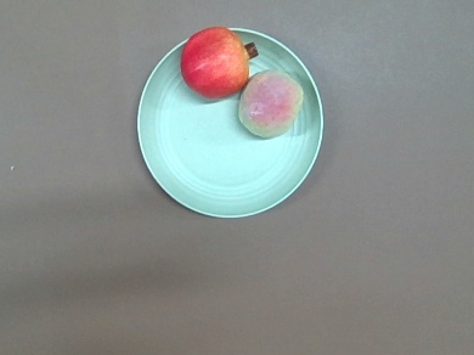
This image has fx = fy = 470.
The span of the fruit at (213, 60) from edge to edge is 3.1 in.
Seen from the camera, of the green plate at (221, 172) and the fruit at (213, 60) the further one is the green plate.
